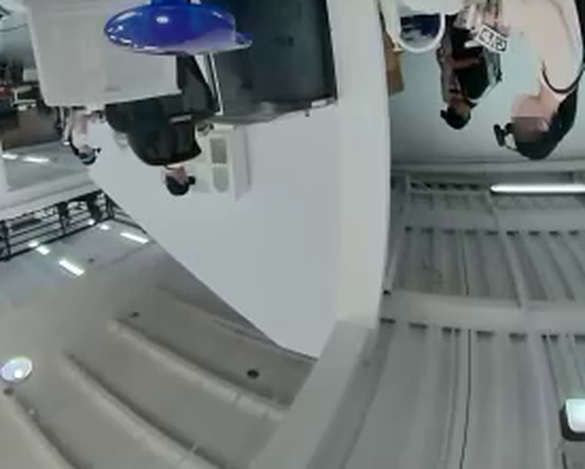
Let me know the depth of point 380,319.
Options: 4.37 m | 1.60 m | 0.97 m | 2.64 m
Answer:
2.64 m
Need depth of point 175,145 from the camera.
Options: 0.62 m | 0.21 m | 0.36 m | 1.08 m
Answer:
1.08 m
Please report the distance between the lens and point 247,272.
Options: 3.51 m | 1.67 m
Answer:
3.51 m
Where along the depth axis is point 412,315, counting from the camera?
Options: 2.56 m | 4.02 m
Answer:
2.56 m
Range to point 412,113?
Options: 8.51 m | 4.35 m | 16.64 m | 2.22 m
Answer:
4.35 m
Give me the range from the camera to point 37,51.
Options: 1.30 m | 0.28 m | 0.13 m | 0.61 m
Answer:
0.61 m
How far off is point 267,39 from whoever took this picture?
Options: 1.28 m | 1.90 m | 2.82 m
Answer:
1.28 m
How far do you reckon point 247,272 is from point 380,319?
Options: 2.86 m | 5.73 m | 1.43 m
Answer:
1.43 m
